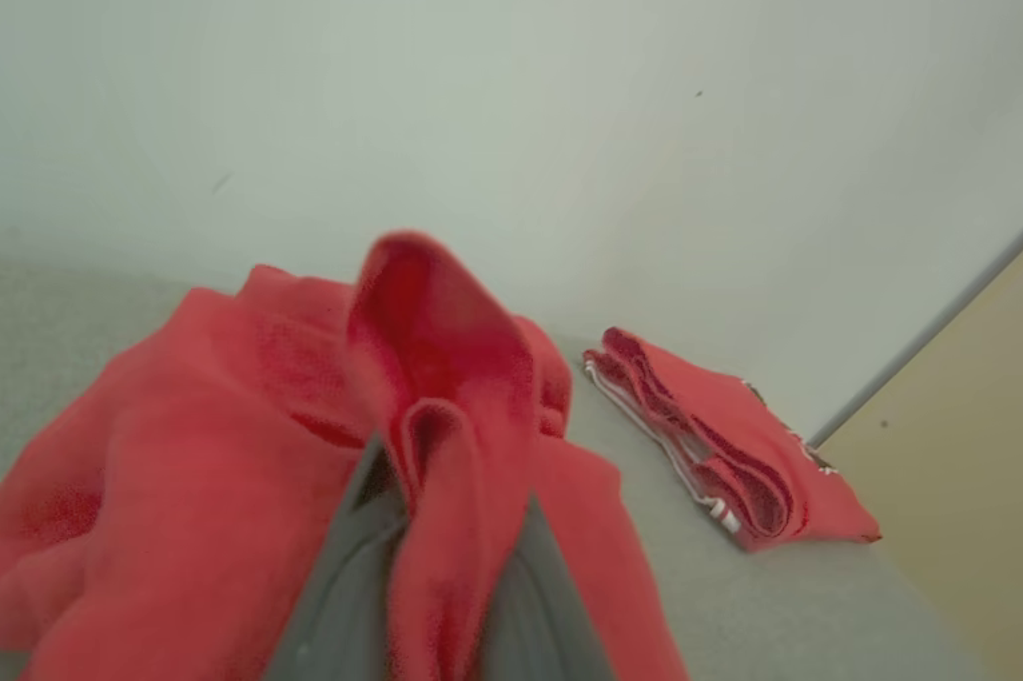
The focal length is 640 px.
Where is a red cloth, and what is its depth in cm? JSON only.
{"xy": [743, 460], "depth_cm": 37.7}
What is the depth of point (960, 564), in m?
1.077
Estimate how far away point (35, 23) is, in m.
0.353
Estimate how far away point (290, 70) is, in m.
0.427
